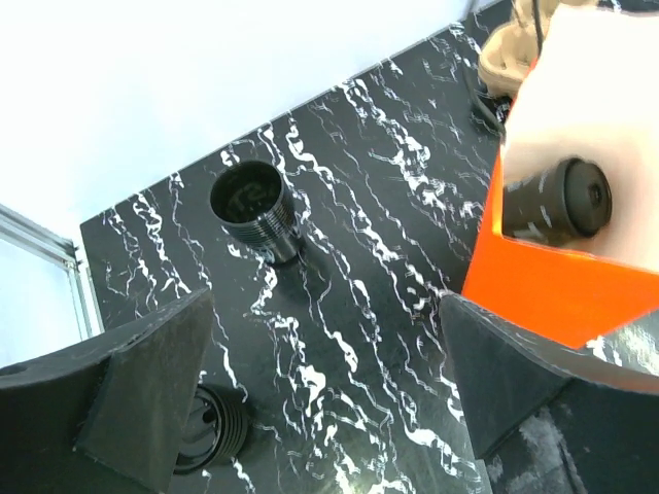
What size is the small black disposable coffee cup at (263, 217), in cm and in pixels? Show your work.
Actual size: about 14.6 cm
Endpoints: (229, 168), (292, 258)
Size in the image = sqrt((292 - 229)^2 + (258 - 168)^2) = 110 px
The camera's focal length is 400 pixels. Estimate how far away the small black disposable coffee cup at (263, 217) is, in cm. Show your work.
Distance = focal length * actual size / size in the image = 400 * 14.6 / 110 = 53.1 cm
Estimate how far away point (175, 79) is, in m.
0.542
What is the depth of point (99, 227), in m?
0.649
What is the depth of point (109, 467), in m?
0.082
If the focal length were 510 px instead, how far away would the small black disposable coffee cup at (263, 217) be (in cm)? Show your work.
Distance = focal length * actual size / size in the image = 510 * 14.6 / 110 = 67.7 cm
